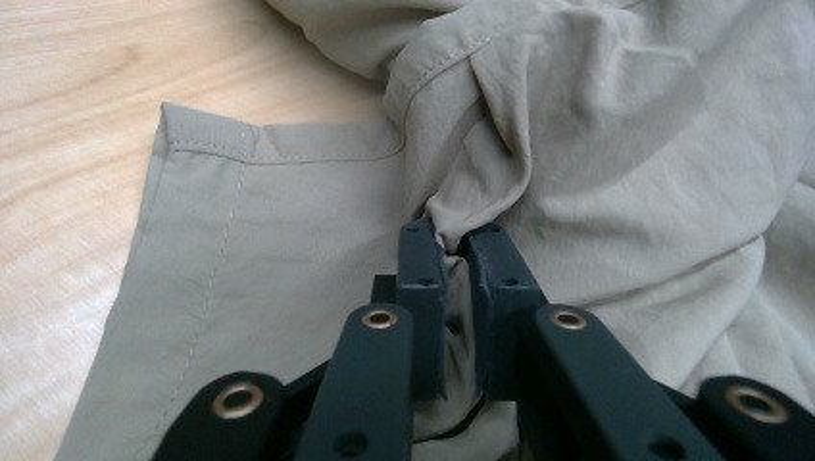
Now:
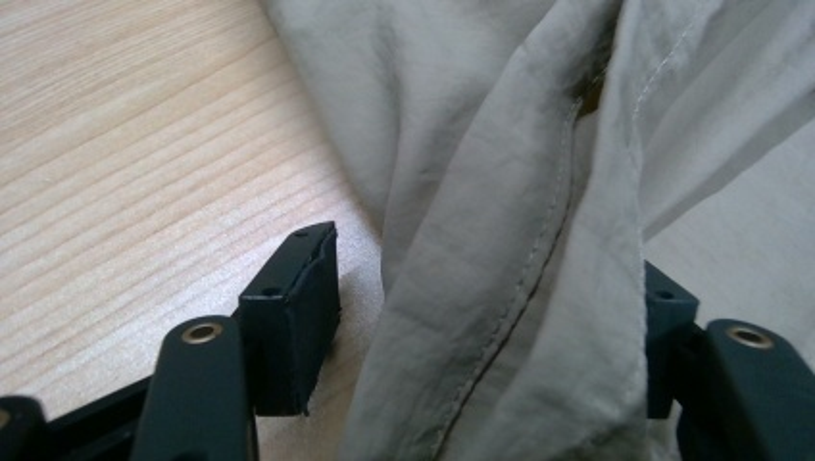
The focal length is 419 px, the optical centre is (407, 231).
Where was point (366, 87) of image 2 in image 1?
hidden
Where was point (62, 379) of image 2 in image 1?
out of view
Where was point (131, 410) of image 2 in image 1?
on the gripper
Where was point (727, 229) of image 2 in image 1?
out of view
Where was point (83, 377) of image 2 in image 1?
out of view
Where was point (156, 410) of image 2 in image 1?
on the gripper
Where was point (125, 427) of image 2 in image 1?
on the gripper
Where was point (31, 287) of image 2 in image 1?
out of view
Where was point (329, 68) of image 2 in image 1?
hidden
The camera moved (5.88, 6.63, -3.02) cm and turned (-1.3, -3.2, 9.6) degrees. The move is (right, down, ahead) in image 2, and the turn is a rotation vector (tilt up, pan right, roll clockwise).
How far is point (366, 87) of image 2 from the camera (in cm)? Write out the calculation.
In image 1: hidden, so can't triangulate
Depth by eye ~ 12.8 cm
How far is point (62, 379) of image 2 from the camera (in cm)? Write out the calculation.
In image 1: out of view, so can't triangulate
Depth by eye ~ 9.9 cm
